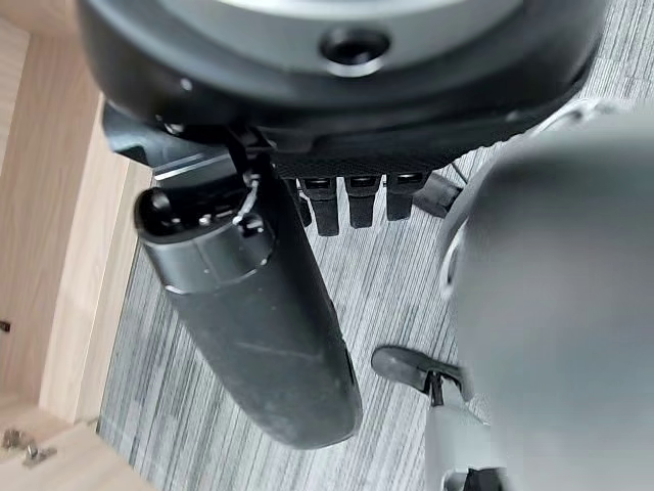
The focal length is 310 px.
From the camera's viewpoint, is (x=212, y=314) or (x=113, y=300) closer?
(x=212, y=314)

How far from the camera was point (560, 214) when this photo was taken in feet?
0.307

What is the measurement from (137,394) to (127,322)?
0.164 metres

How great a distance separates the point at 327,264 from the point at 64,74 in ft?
2.123

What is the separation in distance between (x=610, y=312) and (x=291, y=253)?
0.277 ft

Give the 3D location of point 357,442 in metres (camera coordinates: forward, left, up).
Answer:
(0.603, -0.063, -0.365)

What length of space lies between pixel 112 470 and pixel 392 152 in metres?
0.858

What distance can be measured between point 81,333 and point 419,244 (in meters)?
0.705

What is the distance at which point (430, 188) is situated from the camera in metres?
0.540

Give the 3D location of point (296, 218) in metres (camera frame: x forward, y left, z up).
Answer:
(0.070, 0.006, 0.009)

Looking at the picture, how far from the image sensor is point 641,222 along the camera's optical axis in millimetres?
78

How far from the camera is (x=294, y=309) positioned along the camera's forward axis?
0.072m

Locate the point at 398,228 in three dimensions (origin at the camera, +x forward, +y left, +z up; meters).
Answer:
(0.571, -0.135, 0.050)

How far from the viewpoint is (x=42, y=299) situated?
2.128ft

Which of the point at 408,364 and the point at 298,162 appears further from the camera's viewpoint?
the point at 408,364

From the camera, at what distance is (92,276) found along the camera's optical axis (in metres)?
0.627

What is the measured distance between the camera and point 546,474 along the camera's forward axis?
9.4 cm

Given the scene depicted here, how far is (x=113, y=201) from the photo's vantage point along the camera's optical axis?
0.609 meters

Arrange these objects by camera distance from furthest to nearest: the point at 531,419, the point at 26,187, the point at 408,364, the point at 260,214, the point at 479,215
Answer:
1. the point at 26,187
2. the point at 408,364
3. the point at 479,215
4. the point at 531,419
5. the point at 260,214

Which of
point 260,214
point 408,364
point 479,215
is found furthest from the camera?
point 408,364

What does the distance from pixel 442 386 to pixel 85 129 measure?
826mm

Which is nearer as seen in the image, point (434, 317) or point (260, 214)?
point (260, 214)

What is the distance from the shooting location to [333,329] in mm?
85
